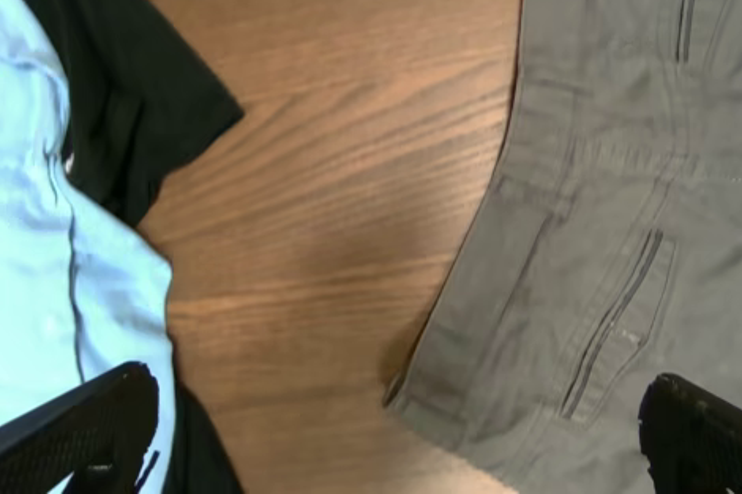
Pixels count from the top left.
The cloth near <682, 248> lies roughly 0.288 m from the fingertips.
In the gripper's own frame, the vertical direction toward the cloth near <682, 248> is down.
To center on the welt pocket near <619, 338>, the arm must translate right.
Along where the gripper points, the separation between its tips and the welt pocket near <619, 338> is 0.185 m.
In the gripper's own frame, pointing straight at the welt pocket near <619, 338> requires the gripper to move down.
